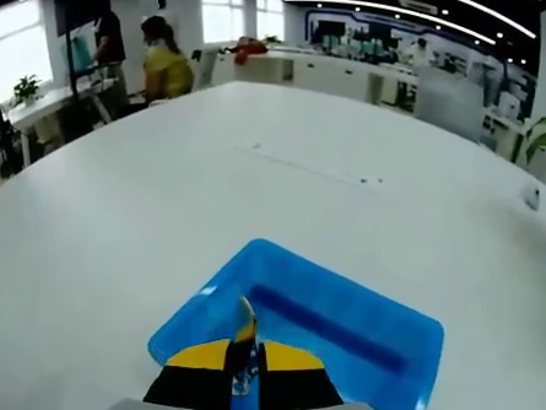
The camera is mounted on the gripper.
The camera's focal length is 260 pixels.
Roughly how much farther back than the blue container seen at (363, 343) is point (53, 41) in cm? roughly 208 cm
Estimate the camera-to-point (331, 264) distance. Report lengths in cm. roughly 26 cm
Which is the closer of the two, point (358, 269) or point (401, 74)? point (358, 269)
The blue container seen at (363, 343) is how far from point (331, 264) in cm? roughly 9 cm
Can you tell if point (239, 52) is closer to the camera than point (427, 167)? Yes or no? no
